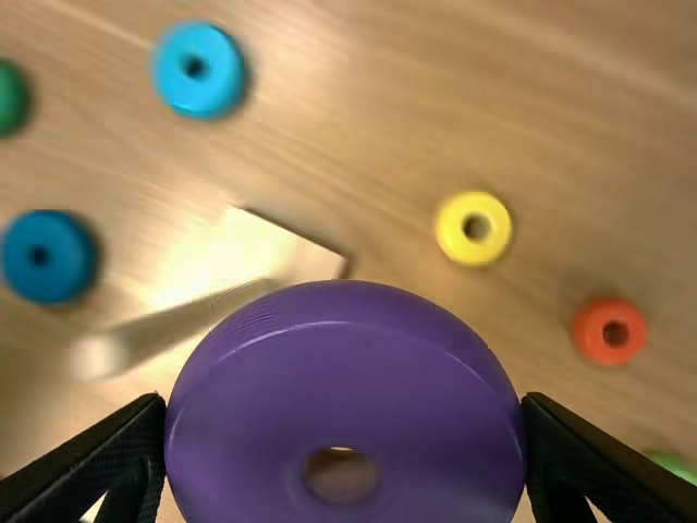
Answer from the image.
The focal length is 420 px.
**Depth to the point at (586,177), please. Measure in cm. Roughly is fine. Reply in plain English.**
The distance between the lens and the point at (586,177) is 28 cm.

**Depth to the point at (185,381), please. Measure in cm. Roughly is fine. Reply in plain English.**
The distance between the lens and the point at (185,381) is 8 cm.

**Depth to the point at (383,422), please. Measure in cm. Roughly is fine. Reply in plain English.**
The distance between the lens and the point at (383,422) is 8 cm.

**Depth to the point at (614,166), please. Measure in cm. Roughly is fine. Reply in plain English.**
The distance between the lens and the point at (614,166) is 28 cm.

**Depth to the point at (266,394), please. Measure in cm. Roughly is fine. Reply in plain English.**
The distance between the lens and the point at (266,394) is 8 cm.

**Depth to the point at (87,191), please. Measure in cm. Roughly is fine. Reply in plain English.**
The distance between the lens and the point at (87,191) is 31 cm.

